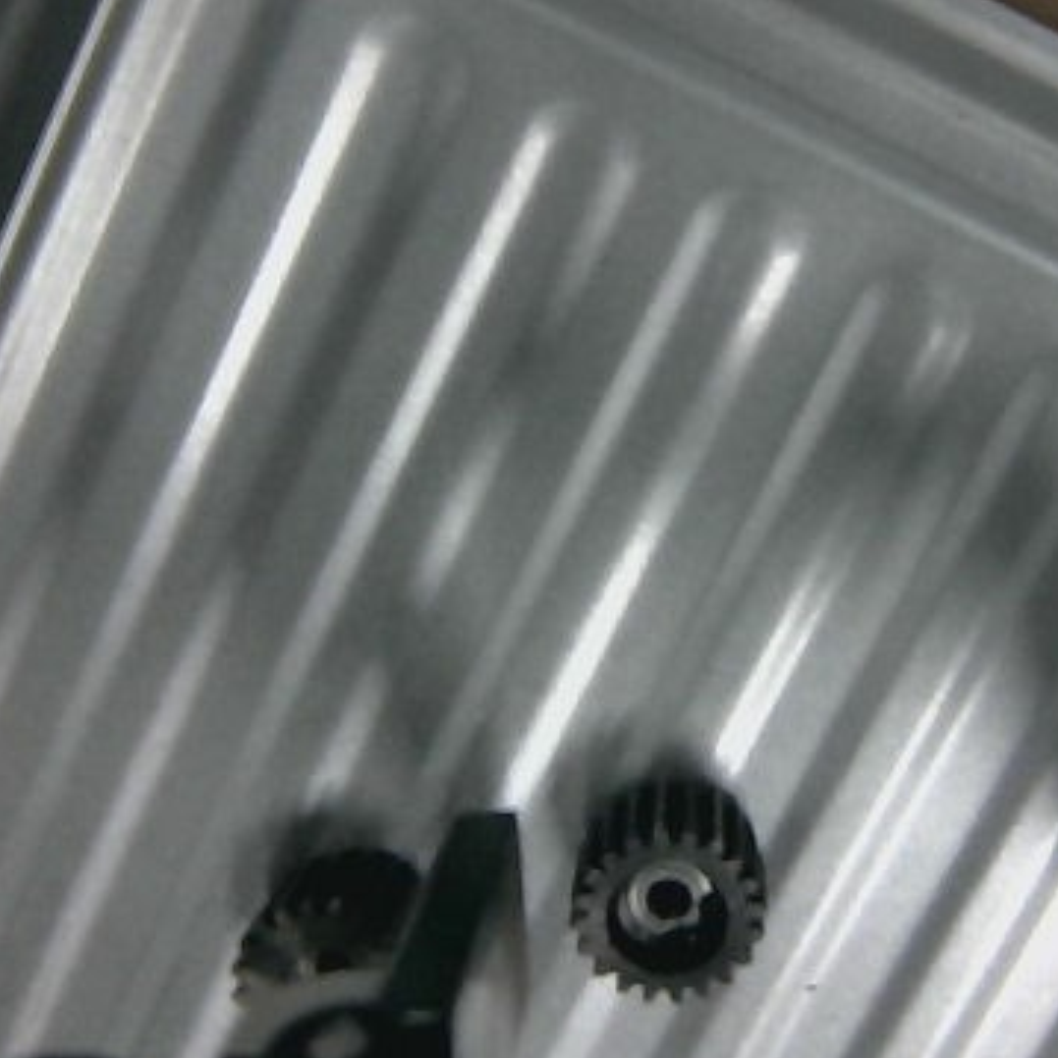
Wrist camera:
Query: how wide would u say the gear seen at <667, 888> is
Use millimeters. Just the number.
Result: 22
